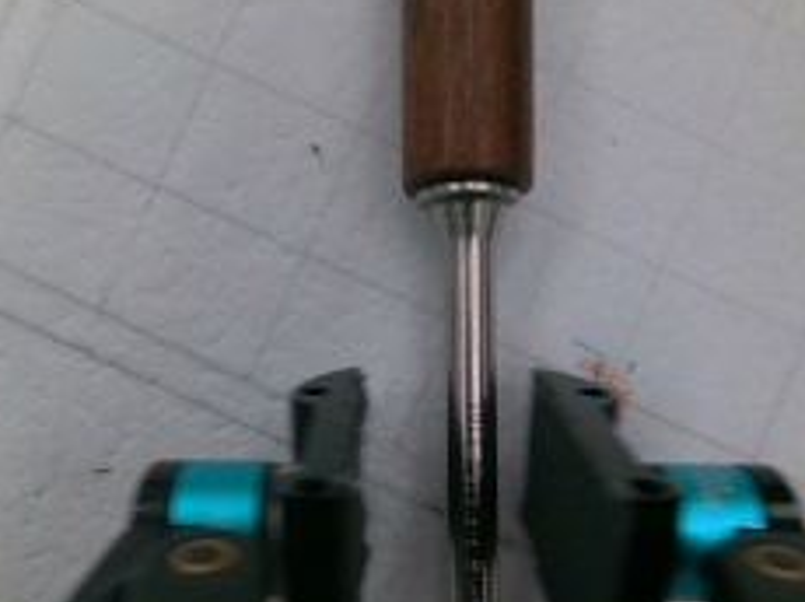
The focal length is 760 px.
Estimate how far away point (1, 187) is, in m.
0.11
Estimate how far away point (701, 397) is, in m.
0.11
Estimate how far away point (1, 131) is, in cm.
11.0
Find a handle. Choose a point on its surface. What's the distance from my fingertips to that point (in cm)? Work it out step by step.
Where the fingertips would meet: pixel (439, 449), depth ≈ 11.4 cm
Handle: pixel (470, 29), depth ≈ 9.4 cm
Ahead = object depth − fingertip depth = 9.4 − 11.4 = -2.0 cm
Right of the fingertips ≈ 0.2 cm
Down from the fingertips ≈ -5.3 cm
Total distance = √(ahead² + right² + down²) = √((-2.0)² + 0.2² + (-5.3)²) = 5.7 cm
